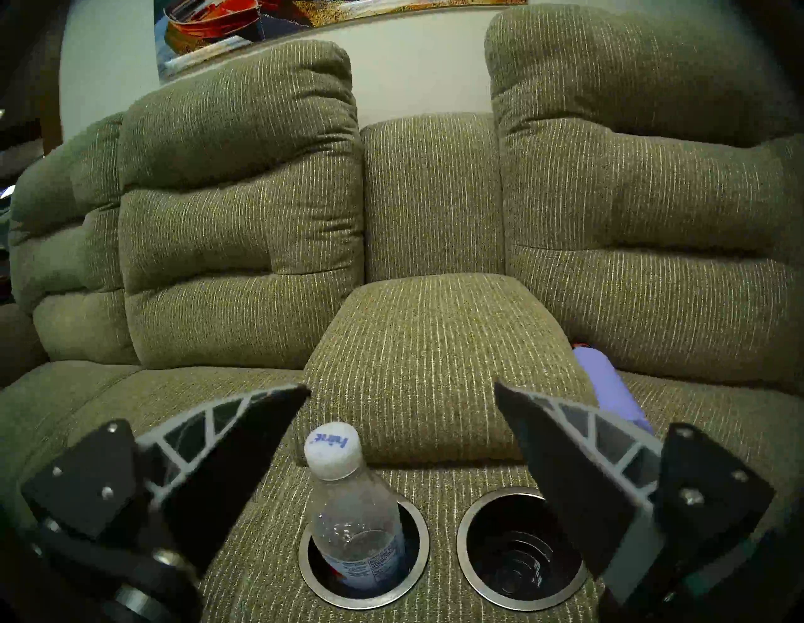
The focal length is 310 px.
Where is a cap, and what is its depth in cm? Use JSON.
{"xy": [333, 453], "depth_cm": 17.4}
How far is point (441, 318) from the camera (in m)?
0.38
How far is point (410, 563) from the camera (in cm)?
21.5
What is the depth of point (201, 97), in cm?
51.4
